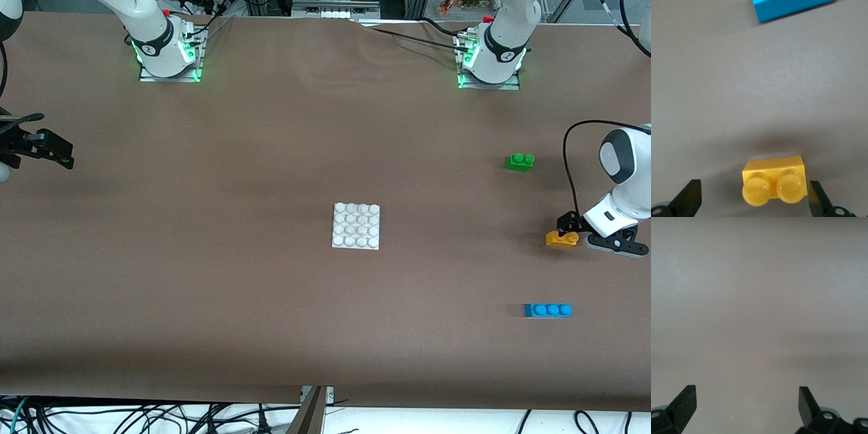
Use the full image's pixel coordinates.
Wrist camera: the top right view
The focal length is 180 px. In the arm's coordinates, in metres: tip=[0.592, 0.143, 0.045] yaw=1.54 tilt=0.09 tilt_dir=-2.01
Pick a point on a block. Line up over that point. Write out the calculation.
Block: pixel (774, 182)
Where the gripper would land: (756, 184)
Error right in the picture ≈ 0.015 m
Error up in the picture ≈ -0.005 m
Picture right, in the arm's axes = (cos(yaw), sin(yaw)) = (cos(1.54), sin(1.54)) = (0.031, 1.000)
Picture up, in the arm's axes = (-sin(yaw), cos(yaw)) = (-1.000, 0.031)
Move = error right × picture right + error up × picture up = 0.015 × (0.031, 1.000) + (-0.005) × (-1.000, 0.031) = (0.005, 0.015) m
Goal = tip + move = (0.592, 0.143) + (0.005, 0.015) = (0.597, 0.158) m
Length of the move = √(0.005² + 0.015²) = 0.016 m
Lined up before the move (within 0.02 m)? 0.016 < 0.02, so yes
